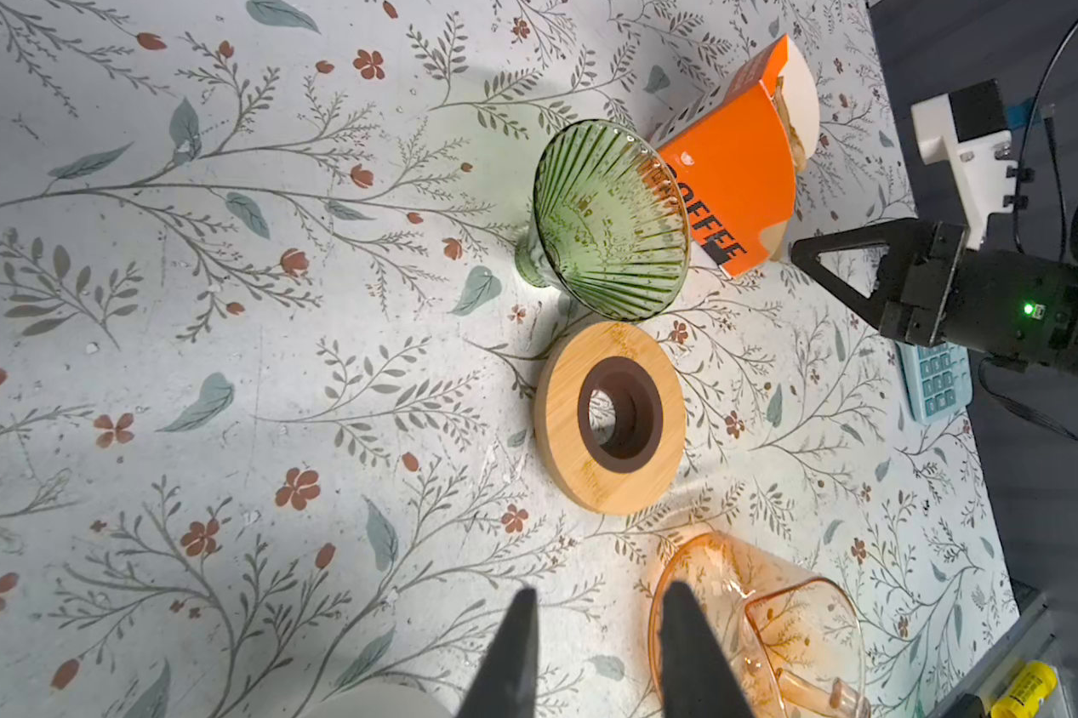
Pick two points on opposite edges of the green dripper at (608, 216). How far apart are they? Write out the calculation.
Physical size: about 9.6 cm
Endpoints: (580, 121), (640, 320)
Size in the image = sqrt((640 - 580)^2 + (320 - 121)^2) = 208 px
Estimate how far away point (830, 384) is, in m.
0.488
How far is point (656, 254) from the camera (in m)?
0.310
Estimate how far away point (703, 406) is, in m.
0.396
